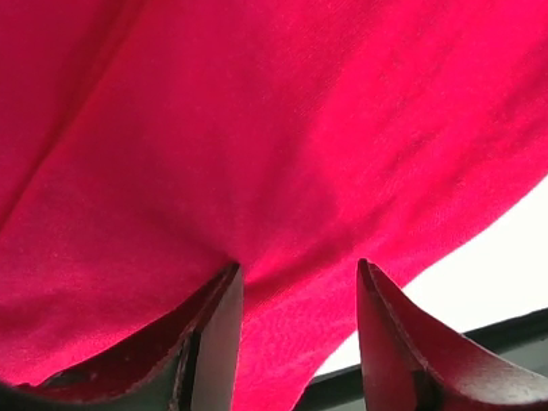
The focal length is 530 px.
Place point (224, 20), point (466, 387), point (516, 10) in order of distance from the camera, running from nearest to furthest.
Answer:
1. point (466, 387)
2. point (224, 20)
3. point (516, 10)

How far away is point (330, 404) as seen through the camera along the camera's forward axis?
0.794 feet

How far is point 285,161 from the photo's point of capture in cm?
13.5

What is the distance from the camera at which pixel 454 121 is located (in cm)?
14.7

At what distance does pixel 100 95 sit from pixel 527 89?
0.379 ft

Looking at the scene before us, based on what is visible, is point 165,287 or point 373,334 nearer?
point 373,334

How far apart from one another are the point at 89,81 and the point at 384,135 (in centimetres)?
7.4

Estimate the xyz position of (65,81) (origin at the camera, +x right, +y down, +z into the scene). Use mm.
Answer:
(-43, -26, 112)

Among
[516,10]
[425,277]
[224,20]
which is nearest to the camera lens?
[224,20]

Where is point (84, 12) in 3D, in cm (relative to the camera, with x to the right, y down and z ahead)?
(-3.7, -3.8, 10.5)

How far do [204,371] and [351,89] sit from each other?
0.074m

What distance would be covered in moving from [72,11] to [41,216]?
0.158ft

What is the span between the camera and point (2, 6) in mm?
101

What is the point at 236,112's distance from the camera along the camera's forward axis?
0.407 feet

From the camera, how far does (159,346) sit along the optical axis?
90 mm

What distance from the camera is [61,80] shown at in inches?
4.41

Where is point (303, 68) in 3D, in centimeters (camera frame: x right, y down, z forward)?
(0.7, -3.1, 12.2)

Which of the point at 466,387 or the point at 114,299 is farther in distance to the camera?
the point at 114,299

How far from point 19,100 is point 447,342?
97 mm

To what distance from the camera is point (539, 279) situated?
0.774 feet

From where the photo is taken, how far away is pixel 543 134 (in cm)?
15.7
